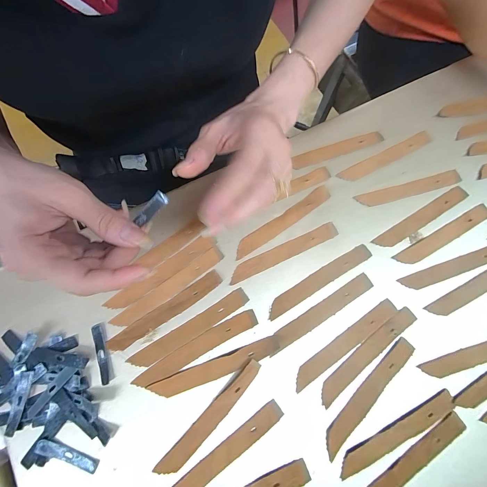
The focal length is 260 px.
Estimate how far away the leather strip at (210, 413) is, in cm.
23.0
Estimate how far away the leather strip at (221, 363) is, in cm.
24.0
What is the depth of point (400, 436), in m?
0.229
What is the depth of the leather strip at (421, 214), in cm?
29.1
